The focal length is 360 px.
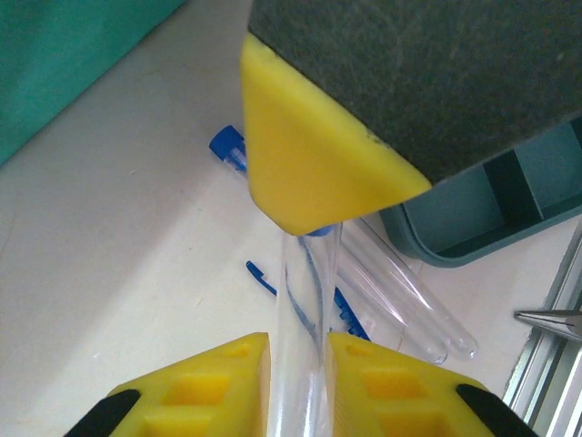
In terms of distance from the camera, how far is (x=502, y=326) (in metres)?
0.197

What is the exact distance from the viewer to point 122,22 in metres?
0.160

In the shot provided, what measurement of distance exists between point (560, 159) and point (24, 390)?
0.307 meters

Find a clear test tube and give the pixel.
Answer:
(304, 363)

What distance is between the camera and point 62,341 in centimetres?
15.5

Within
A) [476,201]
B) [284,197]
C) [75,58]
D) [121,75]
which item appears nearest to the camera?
[284,197]

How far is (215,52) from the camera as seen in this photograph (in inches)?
7.38

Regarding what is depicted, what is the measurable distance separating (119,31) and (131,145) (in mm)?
51

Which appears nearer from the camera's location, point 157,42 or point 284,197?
point 284,197

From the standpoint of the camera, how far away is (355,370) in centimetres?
7.0

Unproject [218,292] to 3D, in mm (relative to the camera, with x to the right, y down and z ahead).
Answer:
(-35, 36, 171)

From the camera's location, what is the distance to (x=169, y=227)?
0.171 metres

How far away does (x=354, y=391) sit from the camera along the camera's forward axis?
0.063m

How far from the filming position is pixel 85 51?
152 mm

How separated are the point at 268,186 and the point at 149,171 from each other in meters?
0.127

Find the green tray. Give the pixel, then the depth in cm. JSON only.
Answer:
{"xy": [490, 209], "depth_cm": 20.5}

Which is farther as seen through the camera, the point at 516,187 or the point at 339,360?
the point at 516,187

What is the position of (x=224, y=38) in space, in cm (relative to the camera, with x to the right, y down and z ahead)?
(-3.6, -9.5, 18.9)

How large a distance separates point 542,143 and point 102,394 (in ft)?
0.898
